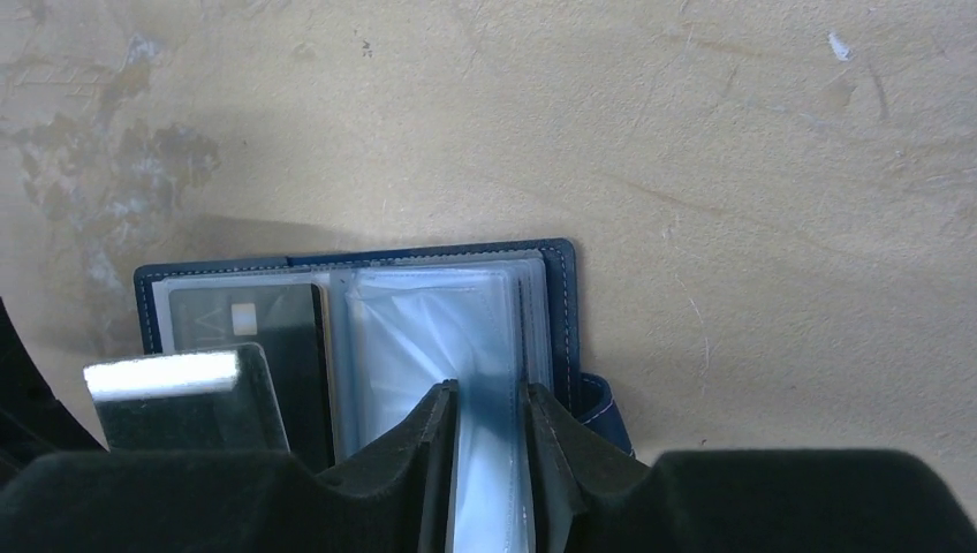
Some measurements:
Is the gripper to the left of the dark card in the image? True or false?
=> false
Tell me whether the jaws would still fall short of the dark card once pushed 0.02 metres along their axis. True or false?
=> true
